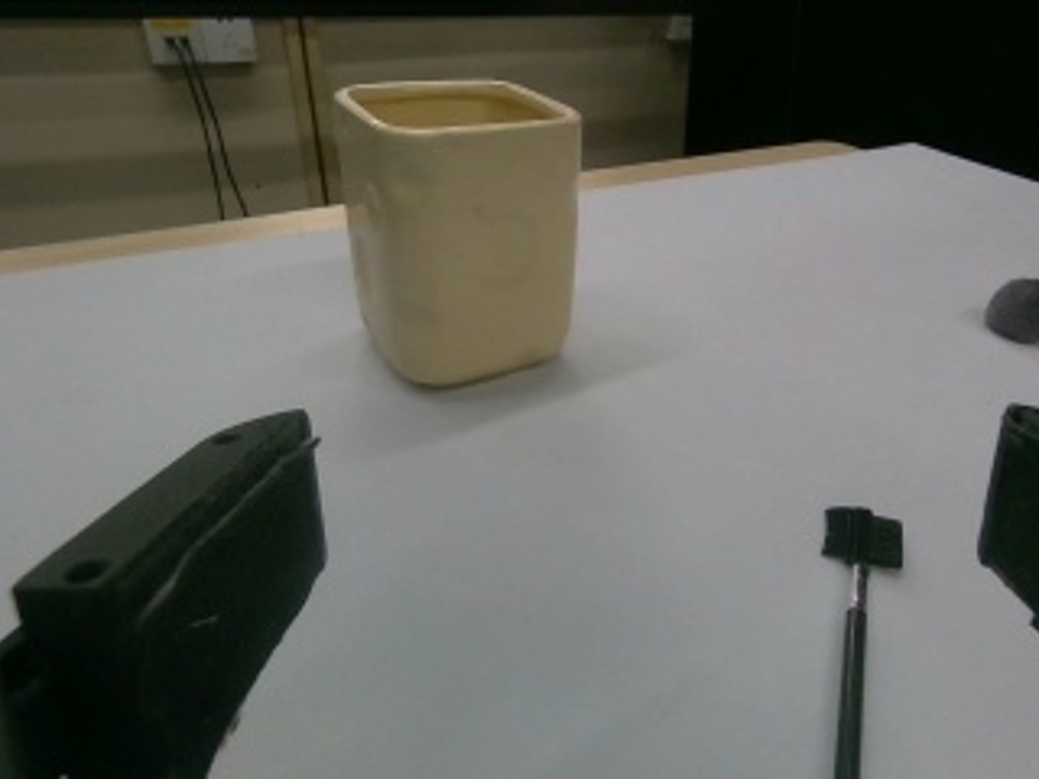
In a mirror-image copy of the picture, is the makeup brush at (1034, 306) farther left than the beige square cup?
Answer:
yes
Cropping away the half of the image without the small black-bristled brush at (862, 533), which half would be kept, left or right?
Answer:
right
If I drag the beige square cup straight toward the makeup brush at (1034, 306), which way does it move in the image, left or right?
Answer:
right
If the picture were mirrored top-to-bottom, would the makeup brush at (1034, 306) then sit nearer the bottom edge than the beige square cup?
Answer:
no
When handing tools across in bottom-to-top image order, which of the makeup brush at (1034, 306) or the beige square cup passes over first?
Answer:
the makeup brush
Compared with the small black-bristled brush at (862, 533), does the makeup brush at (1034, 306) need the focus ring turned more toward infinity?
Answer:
yes
